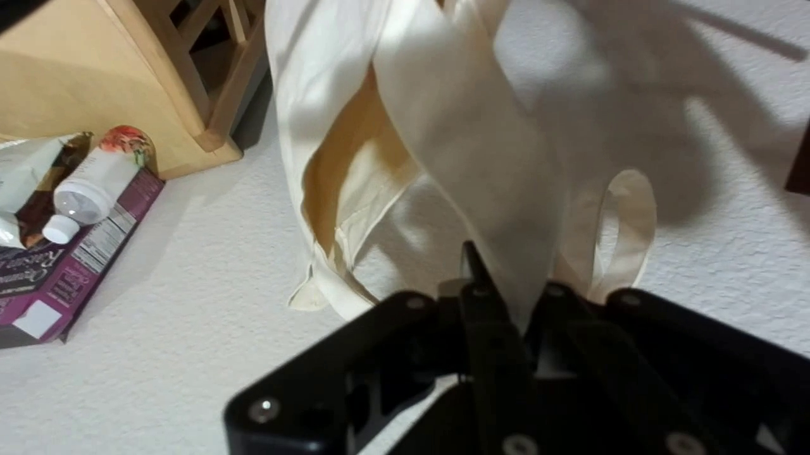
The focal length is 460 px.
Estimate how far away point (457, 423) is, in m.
0.084
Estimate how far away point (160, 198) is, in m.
0.749
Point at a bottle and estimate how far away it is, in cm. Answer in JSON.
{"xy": [88, 191], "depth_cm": 60.6}
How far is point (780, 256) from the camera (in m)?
0.373
